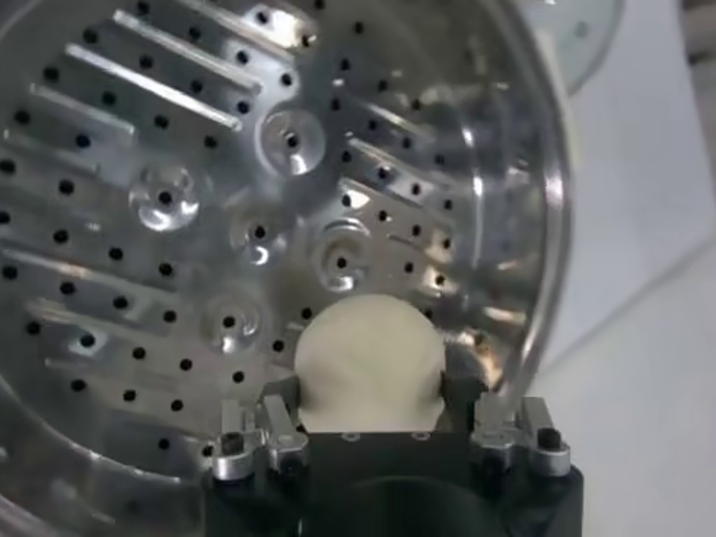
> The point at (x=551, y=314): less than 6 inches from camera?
No
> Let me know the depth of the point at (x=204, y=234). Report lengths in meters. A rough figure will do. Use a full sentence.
The z-distance from the camera to the point at (x=204, y=234) is 0.25 meters.
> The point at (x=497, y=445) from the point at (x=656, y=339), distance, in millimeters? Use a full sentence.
The distance of the point at (x=497, y=445) from the point at (x=656, y=339) is about 476 millimeters.
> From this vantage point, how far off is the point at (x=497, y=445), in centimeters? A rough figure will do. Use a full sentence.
The point at (x=497, y=445) has a depth from the camera of 15 centimeters.
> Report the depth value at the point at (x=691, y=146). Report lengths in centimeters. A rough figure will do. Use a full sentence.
From the lens, the point at (x=691, y=146) is about 60 centimeters away.
